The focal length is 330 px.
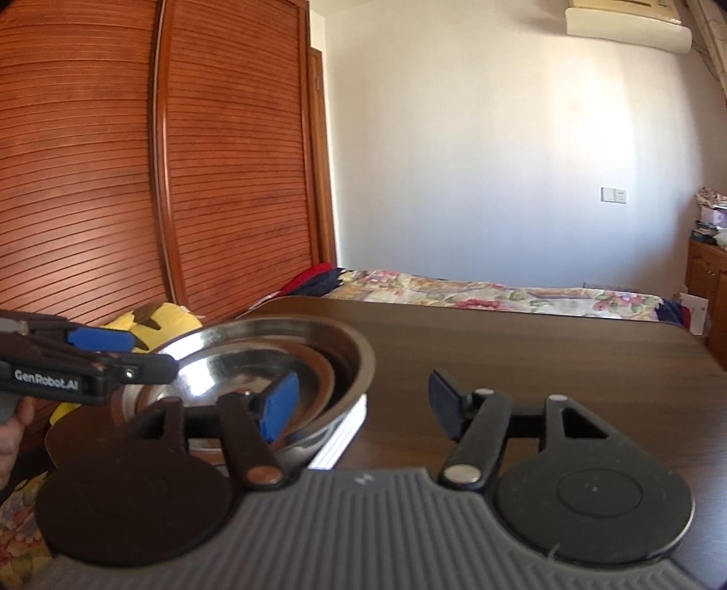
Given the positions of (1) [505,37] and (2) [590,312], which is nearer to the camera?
(2) [590,312]

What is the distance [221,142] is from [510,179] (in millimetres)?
1590

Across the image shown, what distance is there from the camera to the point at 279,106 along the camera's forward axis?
3.619ft

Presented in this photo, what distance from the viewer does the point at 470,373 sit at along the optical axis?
304 mm

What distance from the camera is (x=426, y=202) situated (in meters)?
2.07

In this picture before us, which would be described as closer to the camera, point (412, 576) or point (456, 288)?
point (412, 576)

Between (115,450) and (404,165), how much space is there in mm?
2213

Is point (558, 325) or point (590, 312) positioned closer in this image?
point (558, 325)

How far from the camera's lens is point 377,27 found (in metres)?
1.79

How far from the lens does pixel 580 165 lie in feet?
5.08

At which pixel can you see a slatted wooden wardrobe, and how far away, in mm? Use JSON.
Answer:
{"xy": [136, 181], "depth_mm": 708}

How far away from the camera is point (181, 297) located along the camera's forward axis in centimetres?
85.6

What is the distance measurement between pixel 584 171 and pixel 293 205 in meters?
1.61

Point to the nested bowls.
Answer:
(281,350)

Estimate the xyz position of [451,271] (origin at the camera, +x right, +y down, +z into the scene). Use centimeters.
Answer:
(55.5, -17.6, 212.9)

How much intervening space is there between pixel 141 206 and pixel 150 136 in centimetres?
19.9

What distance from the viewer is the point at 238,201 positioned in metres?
1.01

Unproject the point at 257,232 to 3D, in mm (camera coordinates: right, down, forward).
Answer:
(-374, -229, 1111)

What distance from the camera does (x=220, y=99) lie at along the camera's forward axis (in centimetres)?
86.1
